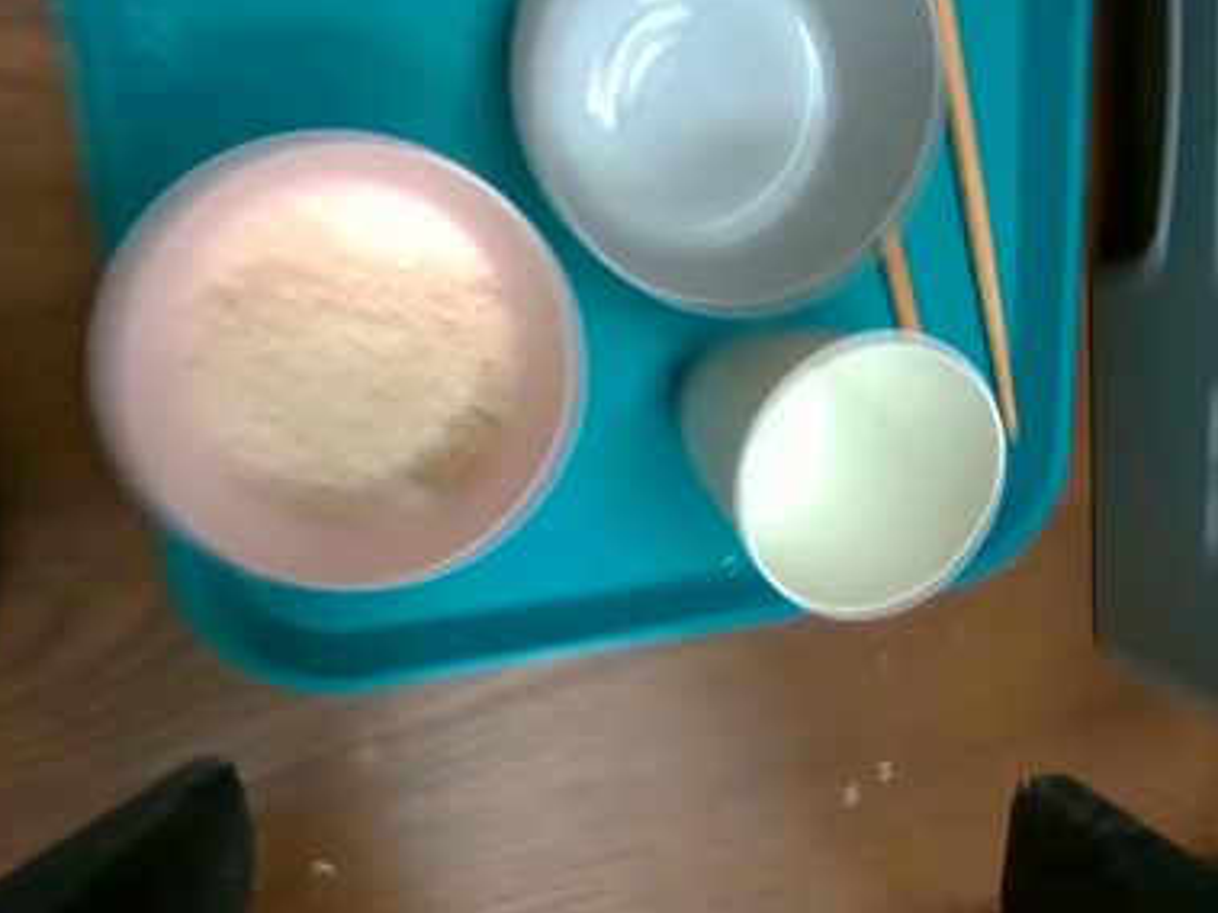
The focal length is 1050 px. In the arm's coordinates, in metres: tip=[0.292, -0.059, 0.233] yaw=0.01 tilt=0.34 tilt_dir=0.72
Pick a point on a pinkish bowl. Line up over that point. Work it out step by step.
Pinkish bowl: at (297, 548)
Where the gripper would land: (428, 385)
Offset right in the picture ≈ -0.039 m
Offset up in the picture ≈ -0.042 m
Picture right, in the arm's axes = (cos(yaw), sin(yaw)) = (cos(0.01), sin(0.01)) = (1.000, 0.010)
Picture up, in the arm's axes = (-sin(yaw), cos(yaw)) = (-0.010, 1.000)
Move = offset right × picture right + offset up × picture up = -0.039 × (1.000, 0.010) + (-0.042) × (-0.010, 1.000) = (-0.039, -0.042) m
Goal = tip + move = (0.292, -0.059) + (-0.039, -0.042) = (0.253, -0.101) m
Distance to move = √((-0.039)² + (-0.042)²) = 0.057 m
Already lined up (within 0.02 m)? 0.057 ≥ 0.02, so no
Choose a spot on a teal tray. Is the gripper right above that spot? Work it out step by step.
Teal tray: at (261, 20)
Where the gripper would land: (428, 385)
Offset right in the picture ≈ -0.041 m
Offset up in the picture ≈ 0.101 m
Picture right, in the arm's axes = (cos(yaw), sin(yaw)) = (cos(0.01), sin(0.01)) = (1.000, 0.010)
Picture up, in the arm's axes = (-sin(yaw), cos(yaw)) = (-0.010, 1.000)
Move = offset right × picture right + offset up × picture up = -0.041 × (1.000, 0.010) + 0.101 × (-0.010, 1.000) = (-0.042, 0.101) m
Goal = tip + move = (0.292, -0.059) + (-0.042, 0.101) = (0.250, 0.042) m
Distance to move = √((-0.042)² + 0.101²) = 0.109 m
Lined up (within 0.02 m)? 0.109 ≥ 0.02, so no
